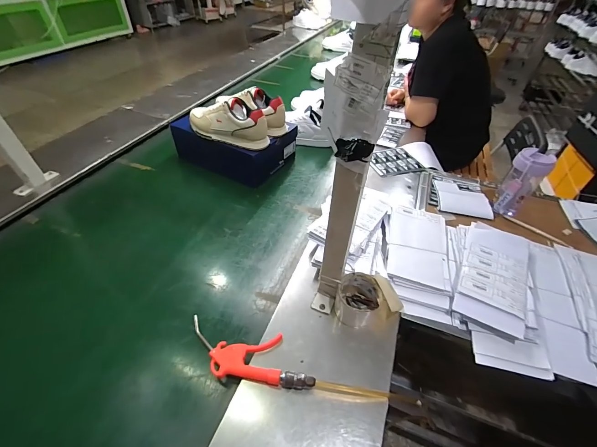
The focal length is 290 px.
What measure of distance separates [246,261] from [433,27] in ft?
3.64

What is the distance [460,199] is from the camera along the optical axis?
2.909 ft

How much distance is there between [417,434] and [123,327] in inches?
37.63

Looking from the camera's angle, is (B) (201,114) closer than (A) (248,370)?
No

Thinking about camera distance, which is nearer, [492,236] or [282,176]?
[492,236]

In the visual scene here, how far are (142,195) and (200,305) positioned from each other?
0.45 m

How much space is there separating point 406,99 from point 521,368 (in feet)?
3.59

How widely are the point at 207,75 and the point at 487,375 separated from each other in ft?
5.55

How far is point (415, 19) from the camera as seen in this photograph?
1.05 meters

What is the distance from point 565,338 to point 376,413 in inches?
15.40

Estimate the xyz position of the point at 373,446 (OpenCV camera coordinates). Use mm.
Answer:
(109, 327, 422)

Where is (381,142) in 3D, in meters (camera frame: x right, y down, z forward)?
(0.311, -0.307, 1.091)

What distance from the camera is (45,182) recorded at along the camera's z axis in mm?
833

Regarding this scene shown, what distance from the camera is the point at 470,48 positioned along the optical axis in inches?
43.60

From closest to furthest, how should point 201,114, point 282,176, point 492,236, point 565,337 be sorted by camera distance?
point 565,337, point 492,236, point 201,114, point 282,176

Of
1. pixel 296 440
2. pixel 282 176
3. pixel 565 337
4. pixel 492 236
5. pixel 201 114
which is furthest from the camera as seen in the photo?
pixel 282 176

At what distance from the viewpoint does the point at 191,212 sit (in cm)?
82.8

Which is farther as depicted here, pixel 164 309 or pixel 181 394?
pixel 164 309

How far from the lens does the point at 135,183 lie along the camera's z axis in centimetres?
90.1

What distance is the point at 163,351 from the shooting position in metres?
0.54

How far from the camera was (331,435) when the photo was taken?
17.15 inches

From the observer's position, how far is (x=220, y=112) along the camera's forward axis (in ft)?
2.66

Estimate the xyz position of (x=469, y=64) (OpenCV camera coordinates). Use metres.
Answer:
(0.680, -0.634, 1.151)
